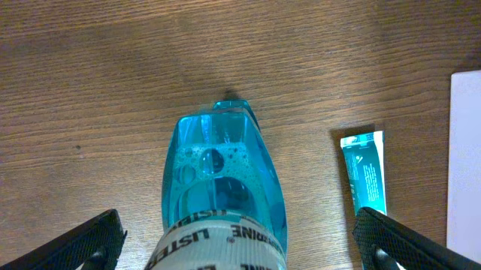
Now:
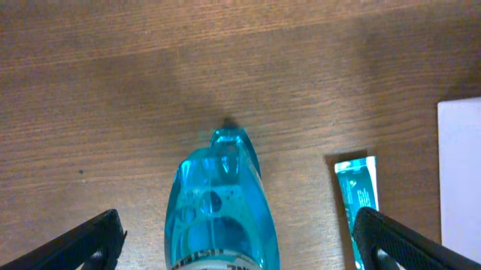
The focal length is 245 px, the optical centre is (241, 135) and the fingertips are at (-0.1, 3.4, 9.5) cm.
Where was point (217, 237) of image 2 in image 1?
[218, 198]
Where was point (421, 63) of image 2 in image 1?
[435, 31]
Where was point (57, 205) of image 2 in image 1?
[55, 180]
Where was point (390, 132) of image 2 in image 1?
[399, 105]
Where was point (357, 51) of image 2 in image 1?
[367, 18]
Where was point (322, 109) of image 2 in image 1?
[328, 81]
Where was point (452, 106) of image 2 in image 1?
[467, 77]
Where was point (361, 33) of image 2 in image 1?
out of view
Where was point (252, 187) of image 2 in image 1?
[257, 147]
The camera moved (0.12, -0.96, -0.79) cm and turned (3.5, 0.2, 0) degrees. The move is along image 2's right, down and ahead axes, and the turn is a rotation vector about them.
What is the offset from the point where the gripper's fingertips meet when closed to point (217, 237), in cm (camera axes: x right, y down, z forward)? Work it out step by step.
Match in image 1: (218, 198)
Lens distortion: small
Without the rotation = (218, 198) rotated by (-3.5, -0.2, 0) degrees = (217, 214)
Shift in y = 214 - 237 = -23 px
Pixels from centre = 214 - 135 = 79 px
Depth = (focal length * move down - pixels from centre * move ahead) / shift = (245 * (-0.96) - 79 * (-0.79)) / (-23) = (-235.2 - (-62.41)) / (-23) = -172.79 / (-23) = 7.5 cm
Right of the camera = (x - centre x) * depth / focal length = (217 - 241) * 7.5 / 245 = -0.7 cm
Down from the camera = (y - centre y) * depth / focal length = (237 - 135) * 7.5 / 245 = 3.1 cm
From the fingertips = (right, down, depth) - fingertips = (-0.7, 3.1, 7.5) - (-0.1, 3.4, 9.5) = (-0.6, -0.3, -2.0) cm
Would closing now pinch that exact spot? maybe
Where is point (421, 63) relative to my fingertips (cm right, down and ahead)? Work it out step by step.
Match in image 1: (435, 31)
Lens distortion: small
Without the rotation = (435, 31) rotated by (-3.5, -0.2, 0) degrees = (429, 48)
Shift in y = 48 - 63 = -15 px
Pixels from centre = 48 - 135 = -87 px
Depth = (focal length * move down - pixels from centre * move ahead) / shift = (245 * (-0.96) - (-87) * (-0.79)) / (-15) = (-235.2 - 68.73) / (-15) = -303.93 / (-15) = 20.3 cm
Right of the camera ~ 15.1 cm
Down from the camera ~ -6.1 cm
From the fingertips = (right, down, depth) - fingertips = (15.1, -6.1, 20.3) - (-0.1, 3.4, 9.5) = (15.2, -9.5, 10.8) cm
Would closing now pinch that exact spot? no
